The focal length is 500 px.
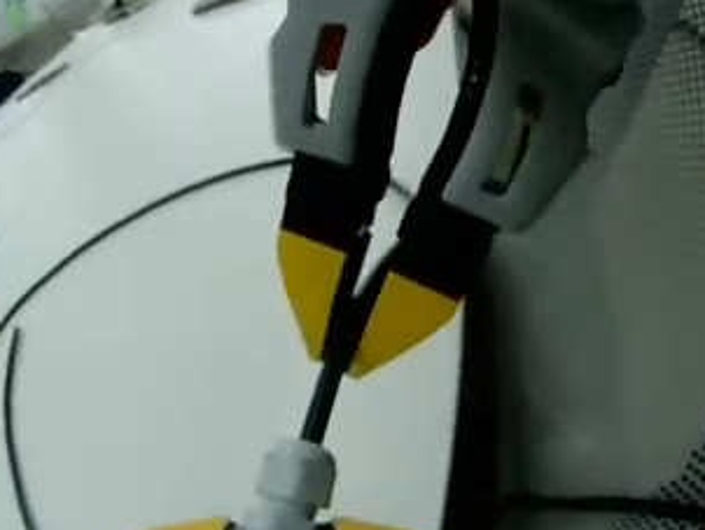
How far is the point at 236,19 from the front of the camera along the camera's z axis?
81.1 centimetres

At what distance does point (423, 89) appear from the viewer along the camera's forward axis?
1.511 ft

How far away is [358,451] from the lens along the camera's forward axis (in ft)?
0.790

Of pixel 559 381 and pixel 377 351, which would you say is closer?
pixel 377 351

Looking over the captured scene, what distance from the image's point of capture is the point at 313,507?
4.20 inches

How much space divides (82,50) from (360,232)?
4.573ft

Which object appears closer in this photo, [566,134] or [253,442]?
[566,134]

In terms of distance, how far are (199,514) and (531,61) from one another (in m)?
0.254

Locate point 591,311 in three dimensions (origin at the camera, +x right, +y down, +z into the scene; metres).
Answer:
(0.134, 0.024, 0.252)

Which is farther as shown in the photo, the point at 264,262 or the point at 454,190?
the point at 264,262

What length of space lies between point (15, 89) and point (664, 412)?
170.3cm

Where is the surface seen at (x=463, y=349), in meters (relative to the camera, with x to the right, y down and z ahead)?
(0.063, 0.046, 0.269)

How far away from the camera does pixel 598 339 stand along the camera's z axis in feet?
0.792

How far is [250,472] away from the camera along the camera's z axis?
0.801ft

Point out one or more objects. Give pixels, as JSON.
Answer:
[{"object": "thin black cable", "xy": [330, 388]}, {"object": "white cable gland", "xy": [288, 498]}]

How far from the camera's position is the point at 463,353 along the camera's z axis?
26.6 cm

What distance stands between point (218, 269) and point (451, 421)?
0.683 feet

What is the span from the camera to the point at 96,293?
382 mm
